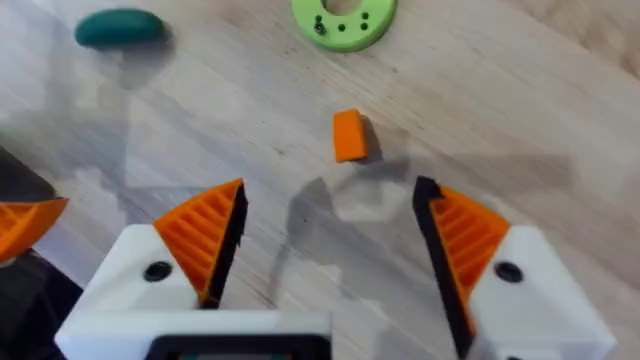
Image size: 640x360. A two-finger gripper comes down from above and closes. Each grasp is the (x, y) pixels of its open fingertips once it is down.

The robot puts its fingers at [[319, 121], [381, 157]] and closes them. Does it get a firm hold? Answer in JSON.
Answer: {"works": true}

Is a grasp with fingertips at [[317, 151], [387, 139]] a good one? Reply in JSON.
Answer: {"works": true}

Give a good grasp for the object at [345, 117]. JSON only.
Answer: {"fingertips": [[321, 140], [378, 128]]}

